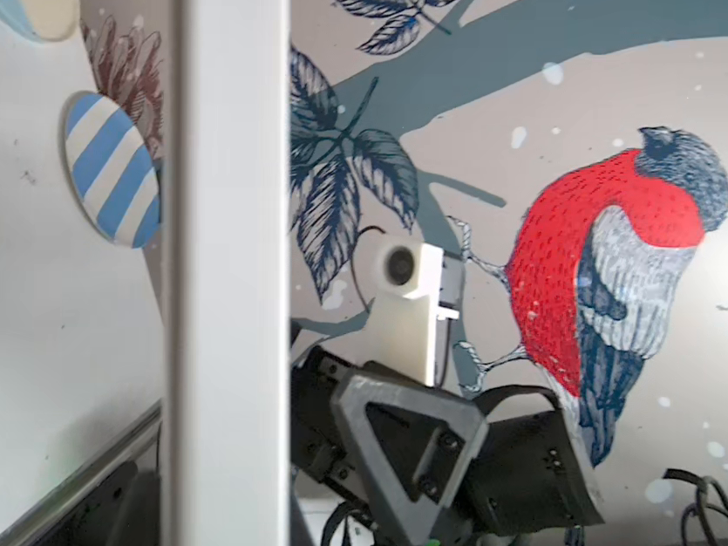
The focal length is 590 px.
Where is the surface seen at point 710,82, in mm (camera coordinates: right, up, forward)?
(352, 193, 698)

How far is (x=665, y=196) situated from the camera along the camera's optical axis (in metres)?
0.72

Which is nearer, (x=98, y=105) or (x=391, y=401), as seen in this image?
(x=391, y=401)

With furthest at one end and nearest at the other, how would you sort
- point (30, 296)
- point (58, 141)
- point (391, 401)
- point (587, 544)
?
point (587, 544) → point (58, 141) → point (30, 296) → point (391, 401)

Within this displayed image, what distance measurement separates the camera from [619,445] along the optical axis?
30.65 inches

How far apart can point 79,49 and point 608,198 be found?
2.213ft

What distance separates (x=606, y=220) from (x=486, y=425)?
1.619 feet

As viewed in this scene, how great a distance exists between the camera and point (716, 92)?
0.70 metres

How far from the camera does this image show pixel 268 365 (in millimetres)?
66

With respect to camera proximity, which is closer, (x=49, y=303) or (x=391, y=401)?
(x=391, y=401)

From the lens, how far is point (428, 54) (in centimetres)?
73.2

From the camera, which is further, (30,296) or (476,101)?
(476,101)

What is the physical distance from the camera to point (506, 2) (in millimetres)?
710

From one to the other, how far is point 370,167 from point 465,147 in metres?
0.11

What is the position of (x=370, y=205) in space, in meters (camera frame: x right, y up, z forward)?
(0.004, 0.083, 0.777)

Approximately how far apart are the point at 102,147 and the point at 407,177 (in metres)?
0.40

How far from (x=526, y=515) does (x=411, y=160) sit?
46.1 centimetres

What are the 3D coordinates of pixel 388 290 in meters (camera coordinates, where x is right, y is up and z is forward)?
(0.011, -0.007, 0.357)

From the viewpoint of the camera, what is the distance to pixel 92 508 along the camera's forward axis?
555 mm

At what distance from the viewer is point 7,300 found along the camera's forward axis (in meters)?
0.51

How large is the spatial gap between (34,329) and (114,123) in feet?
1.06

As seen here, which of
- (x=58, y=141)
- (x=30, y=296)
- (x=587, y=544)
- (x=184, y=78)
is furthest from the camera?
(x=587, y=544)

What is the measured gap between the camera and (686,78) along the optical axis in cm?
70.0
